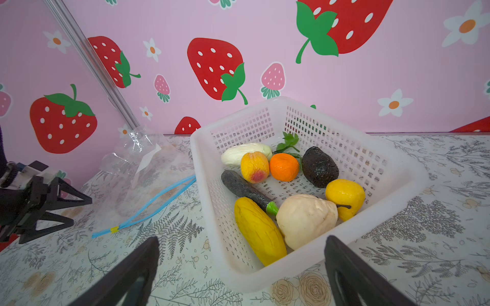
Mirror the photo across its vertical centre line. From the yellow-tipped slider at (114, 229), which way is the dark green cucumber-like toy at (244, 189) now, right or left?
a: left
b: right
a
Shifting the dark green cucumber-like toy at (244, 189) which way, right or left in the camera view, would widen the horizontal gap between it and the yellow-tipped slider at (114, 229)?
a: right
b: left
a
